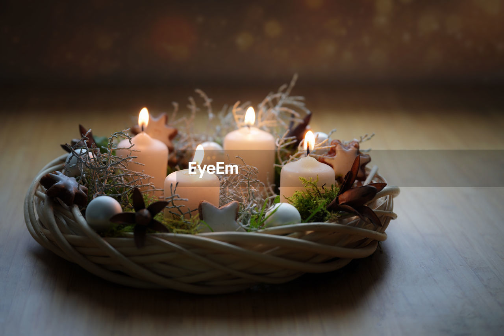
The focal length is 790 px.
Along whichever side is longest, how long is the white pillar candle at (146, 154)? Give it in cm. About 8.9 centimeters
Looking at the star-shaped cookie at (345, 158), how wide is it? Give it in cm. About 4.1 centimeters
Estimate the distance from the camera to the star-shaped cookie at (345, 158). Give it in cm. About 81.8 centimeters
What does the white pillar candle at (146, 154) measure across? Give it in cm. About 5.1 centimeters
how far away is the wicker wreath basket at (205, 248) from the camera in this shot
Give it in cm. About 66.8 centimeters
